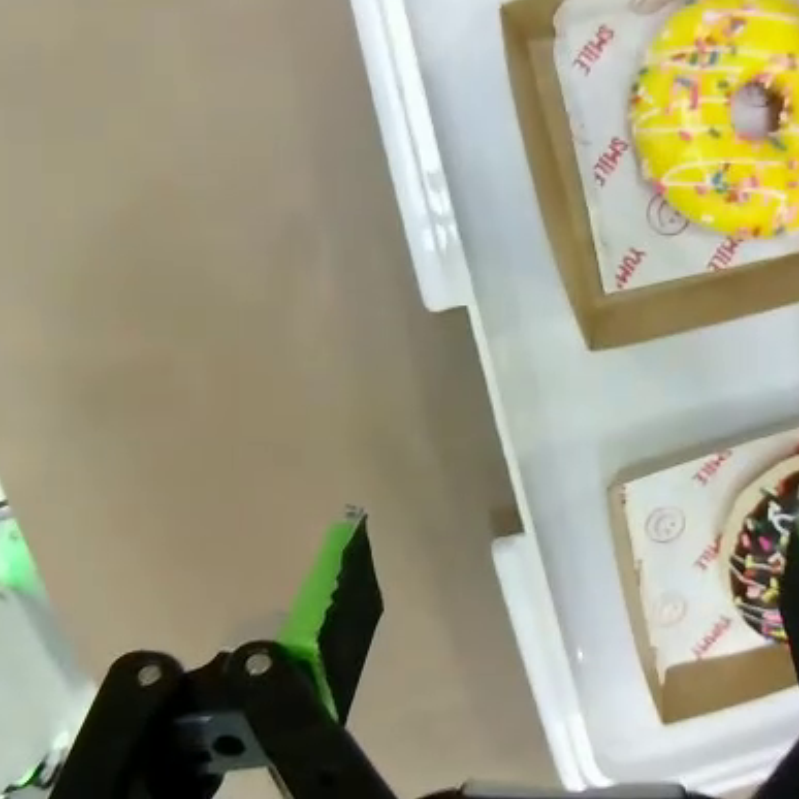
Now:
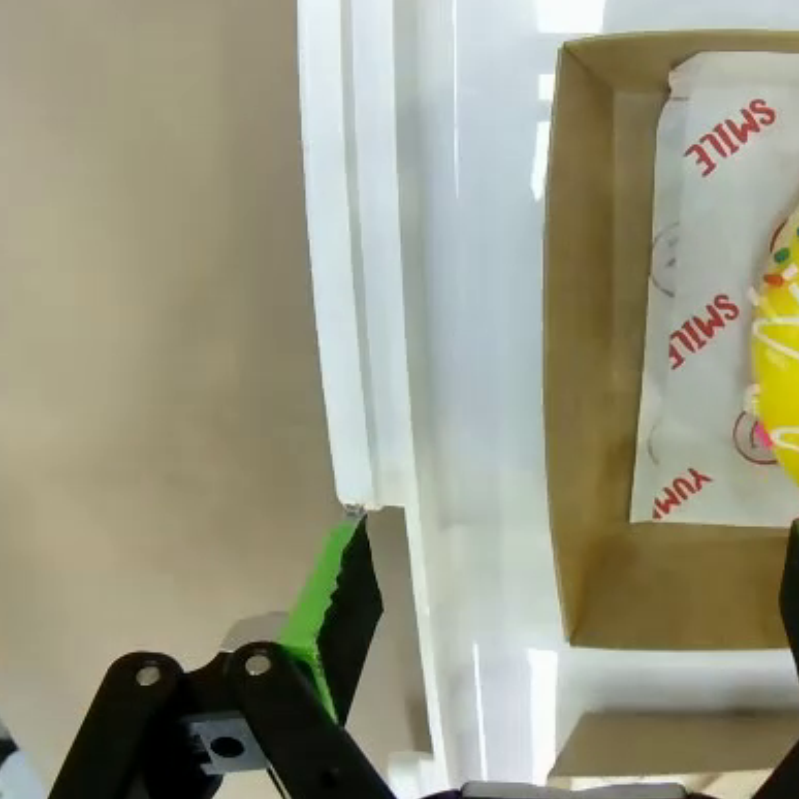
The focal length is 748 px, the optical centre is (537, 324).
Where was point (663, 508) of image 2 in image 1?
[623, 280]
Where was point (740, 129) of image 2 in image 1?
[597, 44]
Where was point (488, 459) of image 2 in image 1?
[507, 274]
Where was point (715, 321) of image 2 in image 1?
[615, 153]
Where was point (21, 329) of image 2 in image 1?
[155, 301]
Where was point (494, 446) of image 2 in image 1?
[509, 265]
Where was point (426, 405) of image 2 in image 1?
[464, 237]
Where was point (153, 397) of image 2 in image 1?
[270, 316]
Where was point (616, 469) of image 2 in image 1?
[586, 257]
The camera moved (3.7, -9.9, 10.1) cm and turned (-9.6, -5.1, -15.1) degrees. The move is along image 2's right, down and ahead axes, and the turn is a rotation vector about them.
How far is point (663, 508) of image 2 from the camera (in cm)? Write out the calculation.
Same point in image 1: (623, 280)
Lens distortion: small
Without the rotation = (623, 280) rotated by (9.6, 5.1, 15.1) degrees = (719, 186)
Parallax in y = 186 - 508 = -322 px
Pixels from centre = 186 - 324 = -138 px
Depth = (focal length * move down - pixels from centre * move ahead) / parallax = (748 * (-9.9) - (-138) * 10.1) / (-322) = (-7405.2 - (-1393.8)) / (-322) = -6011.4 / (-322) = 18.7 cm
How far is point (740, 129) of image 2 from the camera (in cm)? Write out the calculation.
Same point in image 1: (597, 44)
Lens distortion: too large to triangulate
Depth by eye ≈ 14.8 cm
